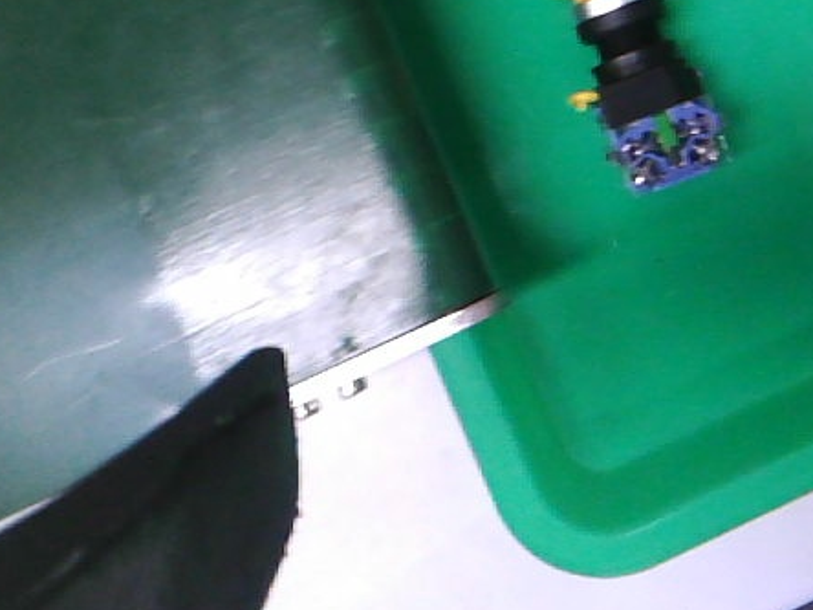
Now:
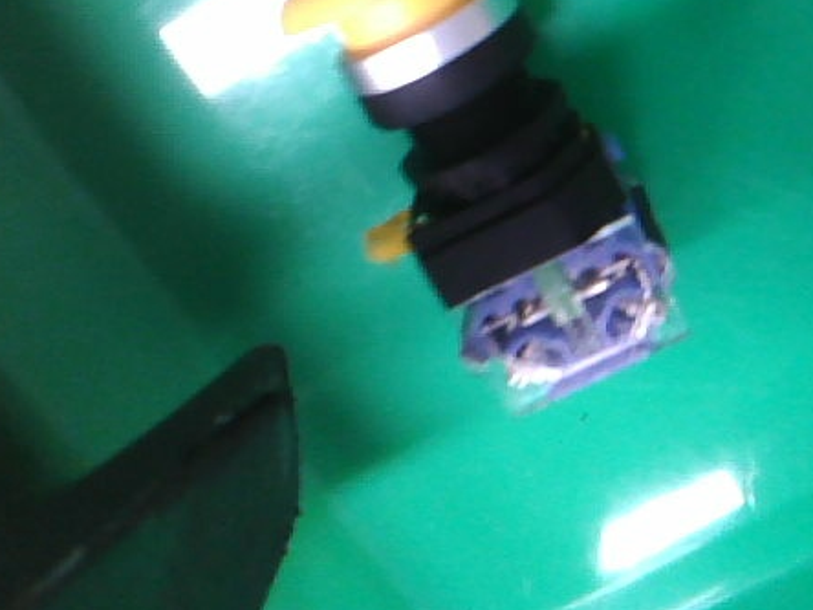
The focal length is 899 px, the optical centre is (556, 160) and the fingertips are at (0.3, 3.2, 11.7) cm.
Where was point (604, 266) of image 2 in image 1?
[690, 119]
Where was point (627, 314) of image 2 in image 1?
[698, 152]
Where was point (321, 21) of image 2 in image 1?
out of view
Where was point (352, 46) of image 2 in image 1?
out of view
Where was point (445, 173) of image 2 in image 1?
[615, 59]
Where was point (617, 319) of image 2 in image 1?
[694, 153]
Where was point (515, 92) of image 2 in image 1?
[649, 33]
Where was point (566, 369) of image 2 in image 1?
[665, 175]
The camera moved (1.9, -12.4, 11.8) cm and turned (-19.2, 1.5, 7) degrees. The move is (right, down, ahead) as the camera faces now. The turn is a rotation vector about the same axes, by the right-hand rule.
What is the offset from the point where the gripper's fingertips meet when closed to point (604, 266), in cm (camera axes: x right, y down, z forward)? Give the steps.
Same point in image 1: (690, 119)
Lens distortion: small
Corrected for the turn = (690, 119) rotated by (19.2, -1.5, -7) degrees = (650, -215)
Parallax in y = -215 − 266 = -481 px
Pixels from centre = -215 − 160 = -375 px
Depth = (focal length × move down − pixels from centre × move ahead) ÷ parallax = (899 × (-12.4) − (-375) × 11.8) ÷ (-481) = (-11147.6 − (-4425)) ÷ (-481) = -6722.6 ÷ (-481) = 14.0 cm
Right of the camera = (x − centre x) × depth ÷ focal length = (604 − 556) × 14.0 ÷ 899 = 0.7 cm
Down from the camera = (y − centre y) × depth ÷ focal length = (266 − 160) × 14.0 ÷ 899 = 1.7 cm
From the fingertips = (right, down, depth) − fingertips = (0.7, 1.7, 14.0) − (0.3, 3.2, 11.7) = (0.4, -1.5, 2.3) cm
If I closed now, would that point be between the fingertips? no
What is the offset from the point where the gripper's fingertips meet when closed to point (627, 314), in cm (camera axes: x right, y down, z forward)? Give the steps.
Same point in image 1: (698, 152)
Lens distortion: small
Corrected for the turn = (698, 152) rotated by (19.2, -1.5, -7) degrees = (661, -178)
Parallax in y = -178 − 314 = -492 px
Pixels from centre = -178 − 160 = -338 px
Depth = (focal length × move down − pixels from centre × move ahead) ÷ parallax = (899 × (-12.4) − (-338) × 11.8) ÷ (-492) = (-11147.6 − (-3988.4)) ÷ (-492) = -7159.2 ÷ (-492) = 14.6 cm
Right of the camera = (x − centre x) × depth ÷ focal length = (627 − 556) × 14.6 ÷ 899 = 1.2 cm
Down from the camera = (y − centre y) × depth ÷ focal length = (314 − 160) × 14.6 ÷ 899 = 2.5 cm
From the fingertips = (right, down, depth) − fingertips = (1.2, 2.5, 14.6) − (0.3, 3.2, 11.7) = (0.9, -0.7, 2.9) cm
If I closed now, would that point be between the fingertips? no
